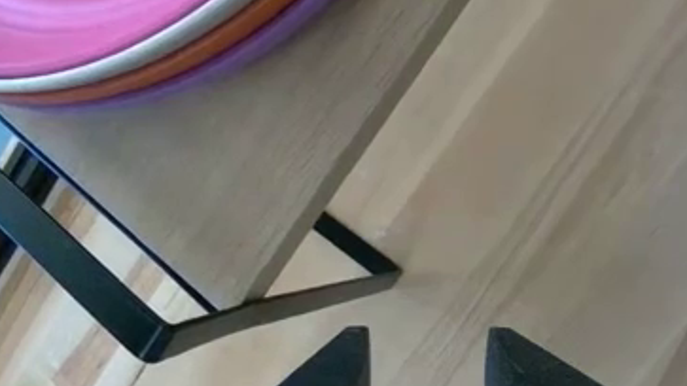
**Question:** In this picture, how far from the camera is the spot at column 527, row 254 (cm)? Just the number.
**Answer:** 27.8

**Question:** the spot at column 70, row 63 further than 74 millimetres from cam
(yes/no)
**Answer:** yes

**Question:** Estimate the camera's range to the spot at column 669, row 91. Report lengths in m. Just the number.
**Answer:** 0.265

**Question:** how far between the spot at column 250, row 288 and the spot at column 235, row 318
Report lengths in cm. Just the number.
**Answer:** 2.3

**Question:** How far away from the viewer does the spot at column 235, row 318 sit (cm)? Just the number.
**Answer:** 13.7

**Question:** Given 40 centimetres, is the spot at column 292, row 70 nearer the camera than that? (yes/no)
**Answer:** yes

